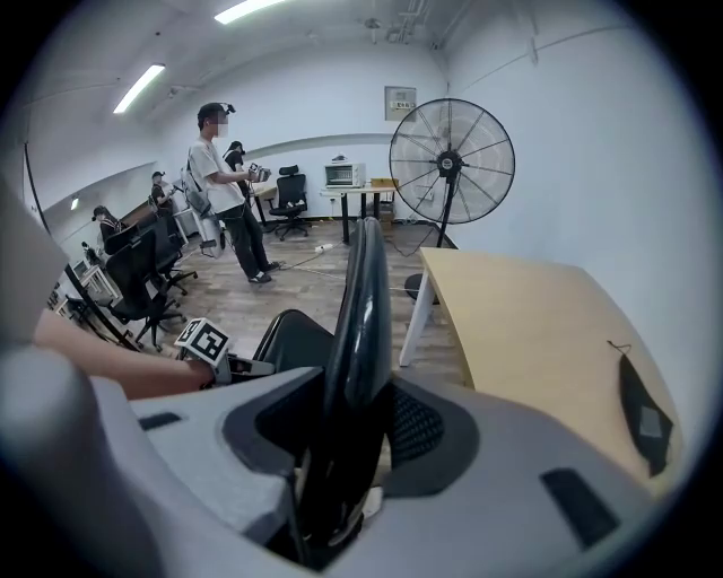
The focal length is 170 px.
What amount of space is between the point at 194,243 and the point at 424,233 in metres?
4.89

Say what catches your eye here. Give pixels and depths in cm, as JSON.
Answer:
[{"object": "standing fan", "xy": [452, 163], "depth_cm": 77.6}]

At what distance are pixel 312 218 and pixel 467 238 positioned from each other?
273.5 cm

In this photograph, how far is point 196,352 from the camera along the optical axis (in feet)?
0.73

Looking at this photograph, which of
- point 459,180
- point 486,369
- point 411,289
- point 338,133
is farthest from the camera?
point 338,133

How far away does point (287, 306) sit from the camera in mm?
1479

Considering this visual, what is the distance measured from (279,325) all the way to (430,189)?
48.13 inches

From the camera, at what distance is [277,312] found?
1427 millimetres

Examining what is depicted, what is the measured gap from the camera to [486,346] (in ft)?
0.91

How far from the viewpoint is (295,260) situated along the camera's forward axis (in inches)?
82.85

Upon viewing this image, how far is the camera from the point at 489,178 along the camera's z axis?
2.409 feet

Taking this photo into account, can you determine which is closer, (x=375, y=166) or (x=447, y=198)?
(x=447, y=198)

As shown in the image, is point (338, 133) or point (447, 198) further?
point (338, 133)

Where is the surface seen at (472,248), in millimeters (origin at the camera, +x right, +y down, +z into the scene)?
(1434, -471, 1713)

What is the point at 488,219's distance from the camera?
1385mm

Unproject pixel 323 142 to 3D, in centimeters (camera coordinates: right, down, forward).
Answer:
(-44.0, -247.7, 234.4)

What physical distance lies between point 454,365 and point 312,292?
4.316ft

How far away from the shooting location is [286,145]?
2.37 meters
